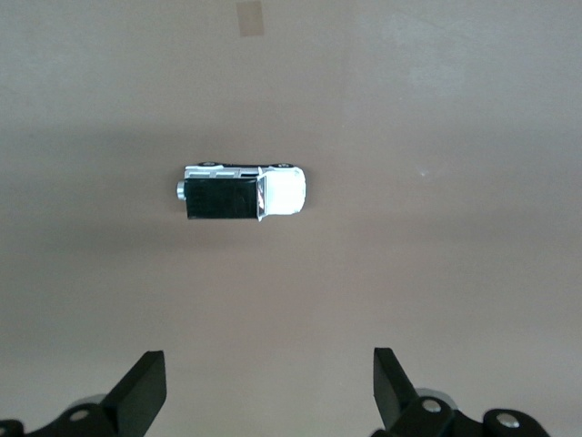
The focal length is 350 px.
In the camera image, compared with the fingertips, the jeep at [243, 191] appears higher.
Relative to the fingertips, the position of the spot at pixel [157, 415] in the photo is lower.
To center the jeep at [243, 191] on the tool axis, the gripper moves 1.6 inches to the left and 3.0 inches up.
